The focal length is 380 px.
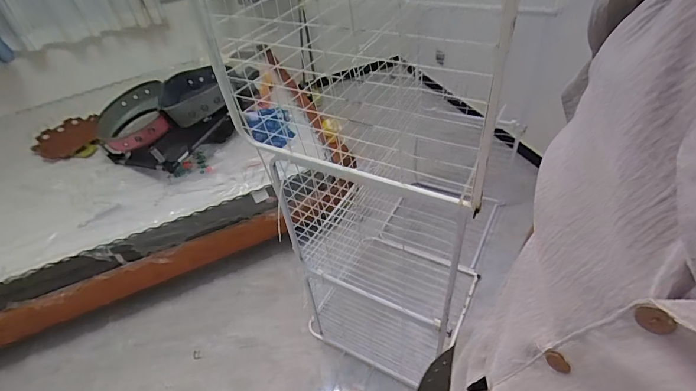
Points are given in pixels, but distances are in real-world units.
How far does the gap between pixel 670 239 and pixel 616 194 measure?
36 mm

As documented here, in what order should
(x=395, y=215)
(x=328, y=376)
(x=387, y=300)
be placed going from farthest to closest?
(x=395, y=215)
(x=387, y=300)
(x=328, y=376)

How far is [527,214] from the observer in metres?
1.910

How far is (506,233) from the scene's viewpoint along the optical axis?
1898 mm

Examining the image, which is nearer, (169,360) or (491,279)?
(169,360)

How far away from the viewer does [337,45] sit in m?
1.099

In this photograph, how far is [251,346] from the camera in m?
1.569

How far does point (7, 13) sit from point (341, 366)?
233.8 centimetres

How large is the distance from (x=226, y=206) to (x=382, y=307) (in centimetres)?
79.4

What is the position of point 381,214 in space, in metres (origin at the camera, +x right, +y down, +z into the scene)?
(0.184, 0.101, 2.047)

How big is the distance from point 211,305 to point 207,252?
245 mm

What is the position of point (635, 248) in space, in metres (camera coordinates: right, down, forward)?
(0.157, 0.029, 0.206)

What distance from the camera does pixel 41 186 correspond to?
1.671 metres

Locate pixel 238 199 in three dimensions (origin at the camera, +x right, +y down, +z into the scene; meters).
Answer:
(-0.457, 0.016, 1.579)

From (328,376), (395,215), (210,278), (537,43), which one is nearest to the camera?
(537,43)

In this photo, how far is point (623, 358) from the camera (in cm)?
20.5

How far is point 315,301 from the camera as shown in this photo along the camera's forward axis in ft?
5.426

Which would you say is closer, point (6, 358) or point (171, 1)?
point (6, 358)

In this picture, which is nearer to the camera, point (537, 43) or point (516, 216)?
point (537, 43)

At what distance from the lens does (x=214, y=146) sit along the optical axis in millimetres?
1721

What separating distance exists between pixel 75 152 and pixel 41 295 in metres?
0.723

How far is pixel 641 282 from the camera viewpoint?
20.1 cm

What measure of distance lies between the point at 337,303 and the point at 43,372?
1233mm
